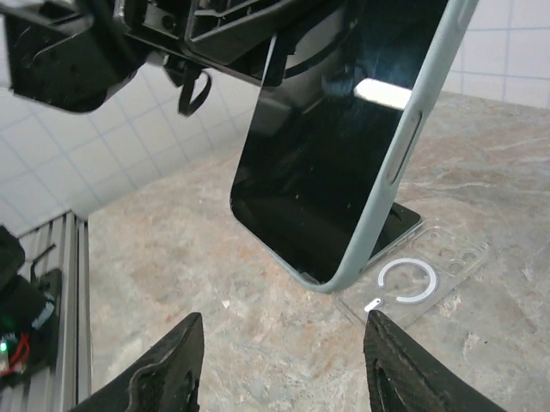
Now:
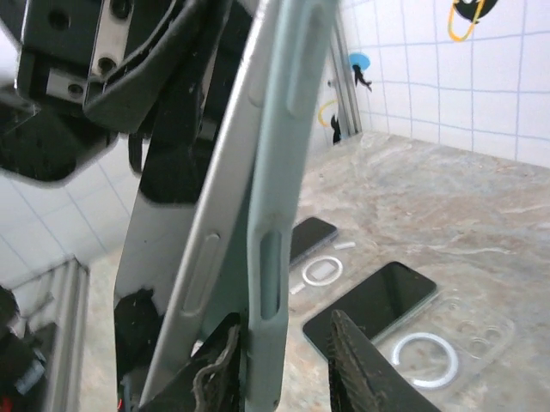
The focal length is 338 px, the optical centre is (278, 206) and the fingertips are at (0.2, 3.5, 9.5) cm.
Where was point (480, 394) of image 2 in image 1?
[454, 305]
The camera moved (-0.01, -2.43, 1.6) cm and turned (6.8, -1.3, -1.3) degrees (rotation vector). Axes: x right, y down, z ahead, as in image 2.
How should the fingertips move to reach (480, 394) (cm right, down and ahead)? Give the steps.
In image 1: (454, 305)
Lens distortion: small
With the camera's turn undone = (454, 305) rotated by (-6.8, 1.3, 1.3) degrees = (469, 356)
Disparity in y = 356 - 394 = -38 px
Pixels from centre = 356 - 206 = 150 px
Depth = (focal length * move down - pixels from centre * move ahead) / disparity = (338 * (-2.43) - 150 * 1.6) / (-38) = (-821.34 - 240) / (-38) = -1061.34 / (-38) = 27.9 cm
Right of the camera: about 17.0 cm
Down from the camera: about 15.8 cm
From the fingertips = (right, down, depth) - fingertips = (17.0, 15.8, 27.9) - (0.2, 3.5, 9.5) = (16.8, 12.3, 18.4) cm
Would closing now pinch that exact spot? no
